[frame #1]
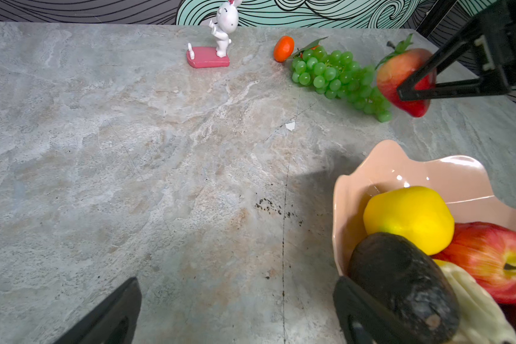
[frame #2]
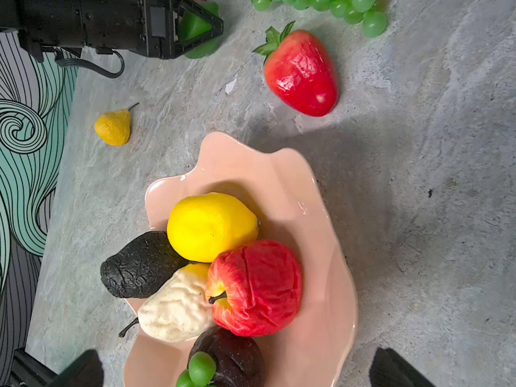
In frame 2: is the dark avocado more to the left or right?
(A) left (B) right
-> A
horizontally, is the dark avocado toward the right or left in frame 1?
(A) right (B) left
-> A
